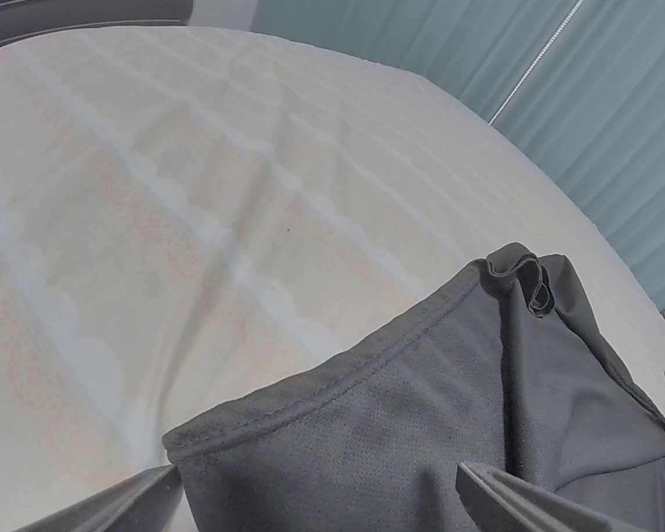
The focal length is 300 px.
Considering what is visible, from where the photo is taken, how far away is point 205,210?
14.7cm

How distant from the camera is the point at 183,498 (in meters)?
0.067

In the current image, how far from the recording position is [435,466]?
10.0cm

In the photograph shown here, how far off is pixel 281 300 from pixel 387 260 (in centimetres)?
7.5

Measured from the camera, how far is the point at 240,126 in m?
0.217

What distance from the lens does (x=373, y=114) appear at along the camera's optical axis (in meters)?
0.376

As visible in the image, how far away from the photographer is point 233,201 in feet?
0.522

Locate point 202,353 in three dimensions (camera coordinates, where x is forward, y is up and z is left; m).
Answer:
(0.100, -0.031, 0.048)

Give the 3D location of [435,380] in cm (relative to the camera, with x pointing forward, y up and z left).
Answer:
(13.1, -5.3, -5.0)

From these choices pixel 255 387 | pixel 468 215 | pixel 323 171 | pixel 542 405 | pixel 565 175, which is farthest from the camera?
pixel 565 175

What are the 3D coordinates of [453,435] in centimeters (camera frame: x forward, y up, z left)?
(11.4, -7.3, -5.5)

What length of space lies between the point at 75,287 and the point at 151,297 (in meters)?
0.032

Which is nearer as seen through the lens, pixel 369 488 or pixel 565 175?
pixel 369 488

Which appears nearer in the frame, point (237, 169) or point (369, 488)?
point (369, 488)

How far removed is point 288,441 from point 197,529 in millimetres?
40

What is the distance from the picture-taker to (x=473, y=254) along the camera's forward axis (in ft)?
0.776

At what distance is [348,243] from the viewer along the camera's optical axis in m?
0.175

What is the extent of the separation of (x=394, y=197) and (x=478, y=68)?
1.473 m

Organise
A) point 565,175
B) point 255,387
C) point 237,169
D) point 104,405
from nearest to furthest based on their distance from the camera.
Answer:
1. point 104,405
2. point 255,387
3. point 237,169
4. point 565,175

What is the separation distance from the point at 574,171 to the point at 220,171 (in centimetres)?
159.2

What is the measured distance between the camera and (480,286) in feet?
0.668

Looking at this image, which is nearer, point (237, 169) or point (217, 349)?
point (217, 349)

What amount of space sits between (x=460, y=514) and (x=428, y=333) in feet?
0.289
